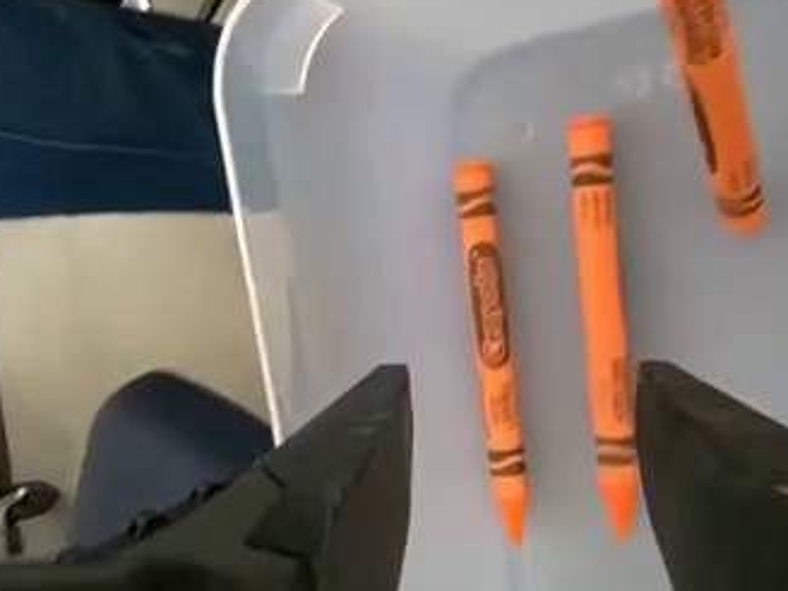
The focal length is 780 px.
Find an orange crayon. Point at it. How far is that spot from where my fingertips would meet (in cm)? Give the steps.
Where the fingertips would meet: at (532, 395), depth ≈ 10.9 cm
Orange crayon: at (594, 205), depth ≈ 16.2 cm
Forward = object depth − fingertip depth = 16.2 − 10.9 = 5.3 cm
Right of the fingertips ≈ 1.8 cm
Down from the fingertips ≈ -3.0 cm
Distance = √(forward² + right² + down²) = √(5.3² + 1.8² + (-3.0)²) = 6.4 cm
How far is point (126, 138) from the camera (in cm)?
62.9
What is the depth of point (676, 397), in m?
0.09
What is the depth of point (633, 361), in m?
0.17
